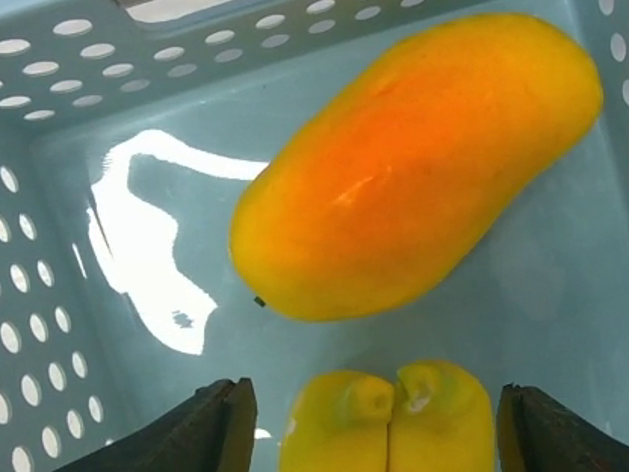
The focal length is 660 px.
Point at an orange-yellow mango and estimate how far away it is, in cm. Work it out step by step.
Pixel: (389, 185)
Opposite edges: (271, 306), (547, 24)
Span in the image = √((547 - 271)² + (306 - 24)²) = 395 px
Real span ≈ 11.0 cm
Distance = focal length × real span / span in the image = 660 × 11.0 / 395 = 18.4 cm
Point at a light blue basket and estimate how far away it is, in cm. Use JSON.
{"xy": [50, 133], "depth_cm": 21.0}
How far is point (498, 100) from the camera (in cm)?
17.4
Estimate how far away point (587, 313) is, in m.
0.241
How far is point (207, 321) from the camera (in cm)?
22.7
